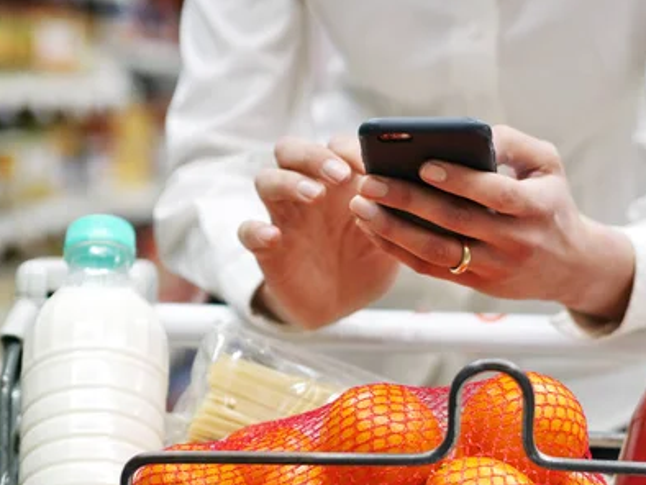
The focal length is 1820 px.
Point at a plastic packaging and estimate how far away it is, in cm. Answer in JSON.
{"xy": [254, 384], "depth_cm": 112.1}
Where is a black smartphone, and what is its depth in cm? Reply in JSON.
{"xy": [422, 146], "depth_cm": 98.0}
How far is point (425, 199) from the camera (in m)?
1.05
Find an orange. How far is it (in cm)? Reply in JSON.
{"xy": [507, 425], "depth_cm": 95.3}
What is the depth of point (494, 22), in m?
1.49
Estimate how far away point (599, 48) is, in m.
1.50
